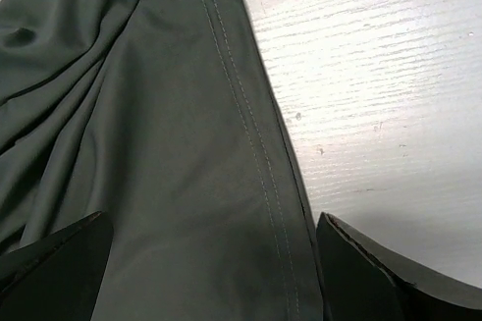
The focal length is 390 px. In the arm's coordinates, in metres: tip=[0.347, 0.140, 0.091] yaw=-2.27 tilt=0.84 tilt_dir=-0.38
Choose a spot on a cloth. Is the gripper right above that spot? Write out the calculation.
Cloth: pixel (110, 91)
Spot straight below the gripper: (263, 196)
Gap right in the image ≈ -0.093 m
Gap up in the image ≈ 0.061 m
Image right, in the arm's axes = (cos(yaw), sin(yaw)) = (cos(-2.27), sin(-2.27)) = (-0.644, -0.765)
Image up, in the arm's axes = (-sin(yaw), cos(yaw)) = (0.765, -0.644)
Move = gap right × image right + gap up × image up = -0.093 × (-0.644, -0.765) + 0.061 × (0.765, -0.644) = (0.107, 0.032) m
Target = tip + move = (0.347, 0.140) + (0.107, 0.032) = (0.454, 0.172) m
Length of the move = √(0.107² + 0.032²) = 0.112 m
Lined up (within 0.02 m)? 0.112 ≥ 0.02, so no
